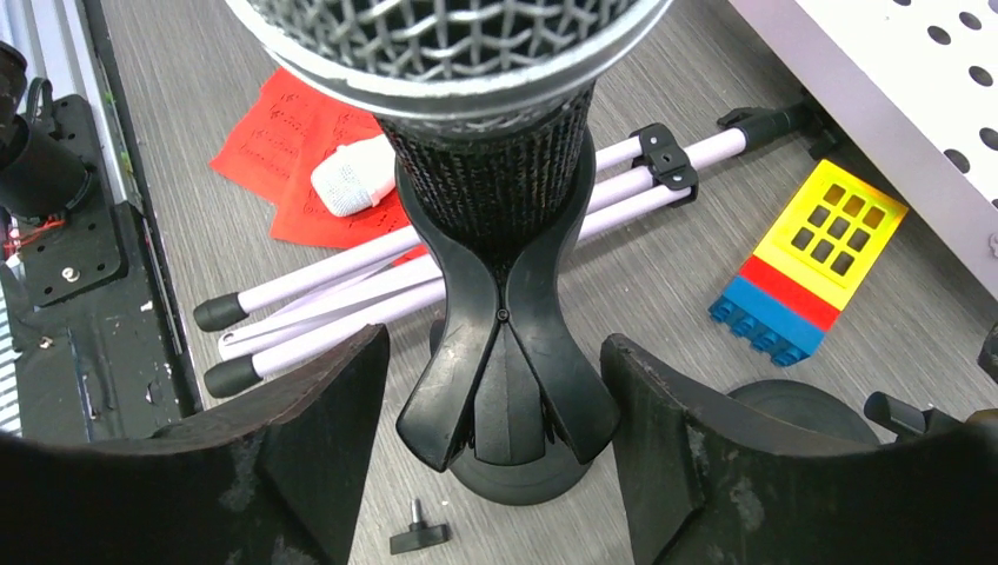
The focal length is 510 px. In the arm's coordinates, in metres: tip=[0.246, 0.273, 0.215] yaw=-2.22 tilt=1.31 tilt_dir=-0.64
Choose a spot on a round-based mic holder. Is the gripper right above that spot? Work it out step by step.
Round-based mic holder: at (511, 406)
Where the gripper would land: (491, 341)
Offset right in the image ≈ 0.007 m
Offset up in the image ≈ -0.024 m
Image right, in the arm's axes = (cos(yaw), sin(yaw)) = (cos(-2.22), sin(-2.22)) = (-0.605, -0.797)
Image up, in the arm's axes = (-sin(yaw), cos(yaw)) = (0.797, -0.605)
Move = offset right * image right + offset up * image up = 0.007 * (-0.605, -0.797) + (-0.024) * (0.797, -0.605) = (-0.023, 0.009) m
Goal = tip + move = (0.246, 0.273) + (-0.023, 0.009) = (0.223, 0.282) m
Distance to move = sqrt((-0.023)^2 + 0.009^2) = 0.025 m
Lined up (within 0.02 m)? 0.025 >= 0.02, so no
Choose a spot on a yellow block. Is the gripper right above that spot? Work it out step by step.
Yellow block: at (837, 224)
Where the gripper would land: (491, 341)
Offset right in the image ≈ 0.222 m
Offset up in the image ≈ 0.131 m
Image right, in the arm's axes = (cos(yaw), sin(yaw)) = (cos(-2.22), sin(-2.22)) = (-0.605, -0.797)
Image up, in the arm's axes = (-sin(yaw), cos(yaw)) = (0.797, -0.605)
Move = offset right * image right + offset up * image up = 0.222 * (-0.605, -0.797) + 0.131 * (0.797, -0.605) = (-0.030, -0.256) m
Goal = tip + move = (0.246, 0.273) + (-0.030, -0.256) = (0.216, 0.017) m
Distance to move = sqrt((-0.030)^2 + (-0.256)^2) = 0.258 m
Lined up (within 0.02 m)? 0.258 >= 0.02, so no
